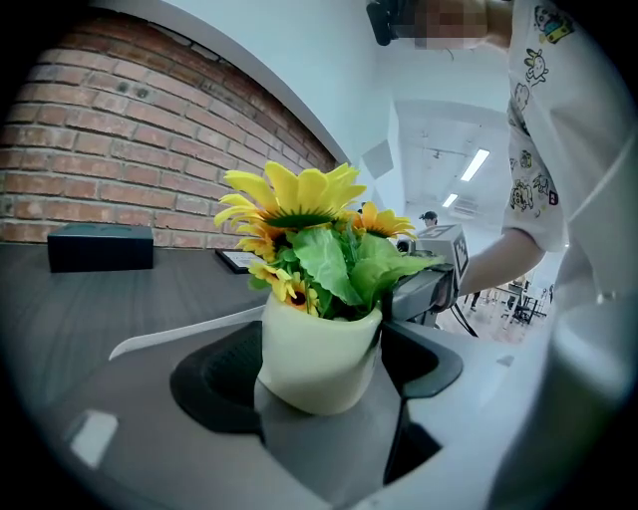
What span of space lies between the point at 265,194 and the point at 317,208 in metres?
0.032

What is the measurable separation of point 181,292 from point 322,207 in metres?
0.285

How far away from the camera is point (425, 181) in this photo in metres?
3.338

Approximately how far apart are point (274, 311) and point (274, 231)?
53 mm

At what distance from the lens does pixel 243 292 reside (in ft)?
0.915

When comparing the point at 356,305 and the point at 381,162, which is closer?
the point at 356,305

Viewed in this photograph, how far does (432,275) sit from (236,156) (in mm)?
654

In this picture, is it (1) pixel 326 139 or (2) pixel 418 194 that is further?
(2) pixel 418 194

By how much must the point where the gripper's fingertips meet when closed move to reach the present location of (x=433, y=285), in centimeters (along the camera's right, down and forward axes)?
(9.8, -2.2, 1.0)

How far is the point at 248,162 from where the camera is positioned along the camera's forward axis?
507 mm

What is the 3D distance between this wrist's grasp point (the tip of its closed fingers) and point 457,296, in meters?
0.171

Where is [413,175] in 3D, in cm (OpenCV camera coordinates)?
(240.9, -198.2, 328.2)

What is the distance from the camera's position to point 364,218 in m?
0.116

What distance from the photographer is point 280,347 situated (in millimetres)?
87

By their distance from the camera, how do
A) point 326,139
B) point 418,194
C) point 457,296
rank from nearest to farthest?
point 457,296 < point 326,139 < point 418,194

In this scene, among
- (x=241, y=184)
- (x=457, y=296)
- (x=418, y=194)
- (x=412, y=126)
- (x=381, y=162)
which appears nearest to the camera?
(x=241, y=184)

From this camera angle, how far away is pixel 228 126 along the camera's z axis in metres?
0.389

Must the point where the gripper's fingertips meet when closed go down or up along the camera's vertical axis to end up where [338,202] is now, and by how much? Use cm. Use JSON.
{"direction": "up", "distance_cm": 8.4}

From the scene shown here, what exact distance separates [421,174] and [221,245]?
4309 mm

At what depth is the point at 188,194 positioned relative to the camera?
36.9 centimetres

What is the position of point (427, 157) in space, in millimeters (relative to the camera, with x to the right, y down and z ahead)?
(2188, -1934, 2387)

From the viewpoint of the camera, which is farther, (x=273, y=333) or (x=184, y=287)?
(x=184, y=287)

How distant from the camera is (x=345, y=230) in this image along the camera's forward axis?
0.352 feet

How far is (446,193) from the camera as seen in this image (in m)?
3.479

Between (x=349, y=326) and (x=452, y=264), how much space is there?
156mm

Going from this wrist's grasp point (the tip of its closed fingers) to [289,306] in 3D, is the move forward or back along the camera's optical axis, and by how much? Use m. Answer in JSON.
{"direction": "back", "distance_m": 0.022}

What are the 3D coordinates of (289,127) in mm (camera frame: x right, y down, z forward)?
(-146, -600, 596)
